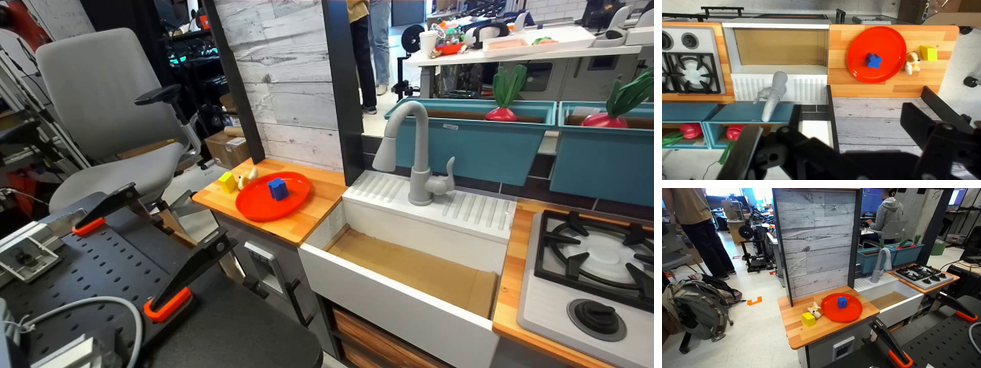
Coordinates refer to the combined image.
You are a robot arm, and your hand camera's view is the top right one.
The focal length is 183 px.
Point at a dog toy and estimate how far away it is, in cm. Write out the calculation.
Pixel: (912, 62)
Edge pixels: (912, 51), (912, 72)
Apparent size = 72 - 51 = 21 px
Real size ≈ 6.7 cm
Distance = focal length · real size / apparent size = 183 · 6.7 / 21 = 58.4 cm
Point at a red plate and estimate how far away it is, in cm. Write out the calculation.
Pixel: (886, 45)
Edge pixels: (859, 34), (893, 76)
Apparent size = √((893 - 859)² + (76 - 34)²) = 54 px
Real size ≈ 18.0 cm
Distance = focal length · real size / apparent size = 183 · 18.0 / 54 = 61.0 cm
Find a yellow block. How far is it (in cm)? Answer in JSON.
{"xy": [928, 52], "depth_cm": 56.4}
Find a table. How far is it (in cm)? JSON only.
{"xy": [848, 90], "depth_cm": 64.3}
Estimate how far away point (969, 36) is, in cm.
117.8
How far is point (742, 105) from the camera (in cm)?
62.1
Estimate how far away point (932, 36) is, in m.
0.57
